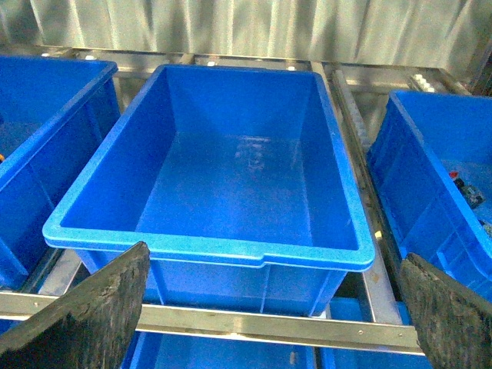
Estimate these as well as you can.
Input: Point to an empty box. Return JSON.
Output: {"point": [208, 247]}
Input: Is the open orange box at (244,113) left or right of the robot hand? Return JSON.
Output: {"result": null}
